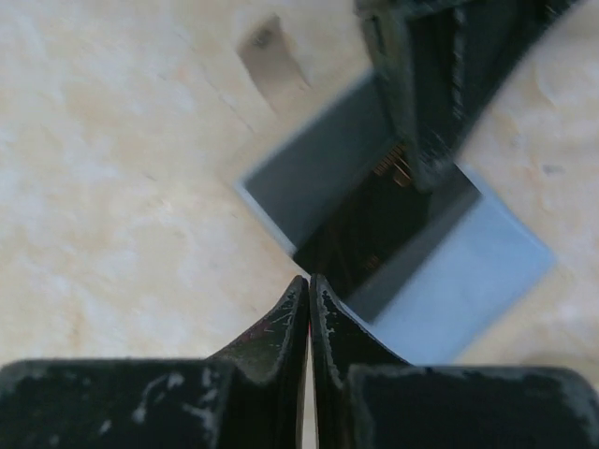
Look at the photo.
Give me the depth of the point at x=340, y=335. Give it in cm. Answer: ~8.8 centimetres
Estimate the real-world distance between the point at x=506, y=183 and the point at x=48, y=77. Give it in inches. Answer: ~9.1 inches
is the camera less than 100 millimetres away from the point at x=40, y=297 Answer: no
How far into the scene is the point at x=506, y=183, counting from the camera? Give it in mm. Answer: ~202 millimetres
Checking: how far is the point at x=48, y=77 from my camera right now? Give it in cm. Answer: ~19.5 centimetres
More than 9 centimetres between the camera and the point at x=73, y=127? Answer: yes
